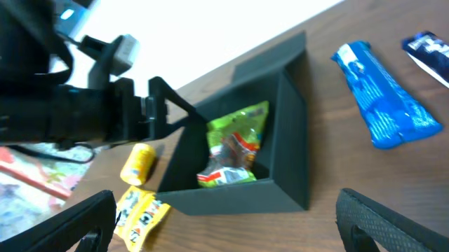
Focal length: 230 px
> Could a parallel gripper set to 3.9 centimeters close around the yellow plastic bottle at x=139, y=162?
no
> Please tell me how long the yellow plastic bottle at x=139, y=162 is. Use centimeters.
9.9 centimeters
> Along the viewing direction, how far away is the yellow plastic bottle at x=139, y=162? Use centimeters.
53.4 centimeters
> Report the point-to-point distance between the yellow packet at x=144, y=211 and the green packet at x=236, y=129. Use centimeters.
23.3 centimeters
> How far does the yellow packet at x=144, y=211 lie from the point of view of this shot? Use centimeters.
42.2 centimeters
